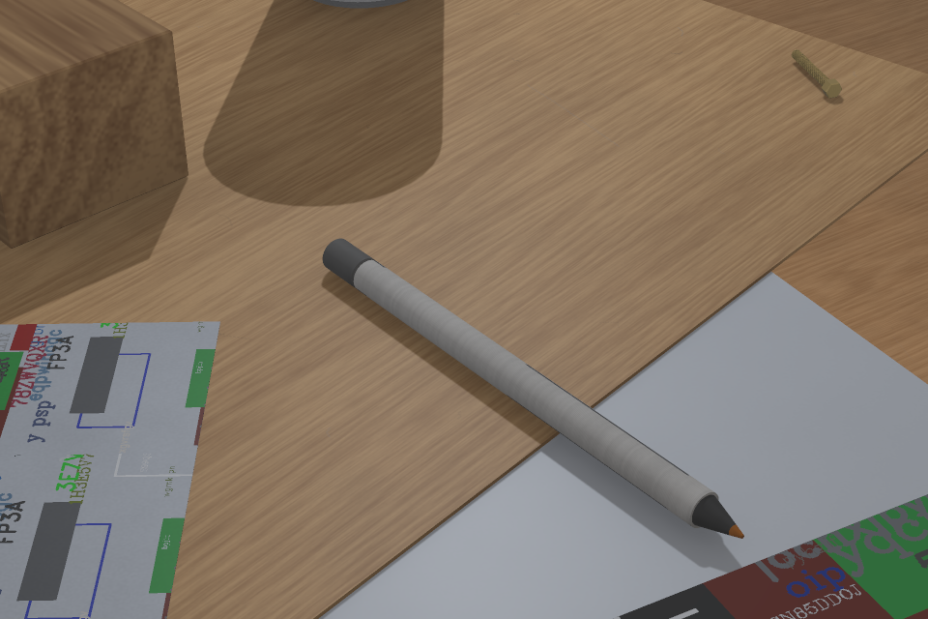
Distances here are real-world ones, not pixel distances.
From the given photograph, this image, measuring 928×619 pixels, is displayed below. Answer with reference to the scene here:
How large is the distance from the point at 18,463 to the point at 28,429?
0.01m

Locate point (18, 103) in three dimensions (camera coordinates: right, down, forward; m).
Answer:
(-0.110, -0.051, 0.450)

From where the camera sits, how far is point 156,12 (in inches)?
22.95

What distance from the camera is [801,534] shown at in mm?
375

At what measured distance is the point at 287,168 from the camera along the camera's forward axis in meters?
0.50

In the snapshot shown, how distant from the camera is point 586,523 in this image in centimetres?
37.9

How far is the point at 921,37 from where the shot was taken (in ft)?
7.09

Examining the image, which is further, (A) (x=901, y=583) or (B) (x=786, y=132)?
(B) (x=786, y=132)

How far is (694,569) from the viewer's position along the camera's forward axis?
14.44 inches

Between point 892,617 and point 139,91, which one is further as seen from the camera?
point 139,91

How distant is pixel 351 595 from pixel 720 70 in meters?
0.24

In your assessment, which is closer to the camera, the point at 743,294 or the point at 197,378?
the point at 197,378

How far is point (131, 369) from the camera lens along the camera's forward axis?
1.388ft

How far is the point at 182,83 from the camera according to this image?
1.778 feet

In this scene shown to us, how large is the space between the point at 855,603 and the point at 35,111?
250 millimetres

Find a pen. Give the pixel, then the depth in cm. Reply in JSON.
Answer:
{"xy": [533, 391], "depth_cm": 40.2}

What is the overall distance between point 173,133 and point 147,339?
0.08 metres

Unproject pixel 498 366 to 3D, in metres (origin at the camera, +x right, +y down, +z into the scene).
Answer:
(0.008, 0.013, 0.410)
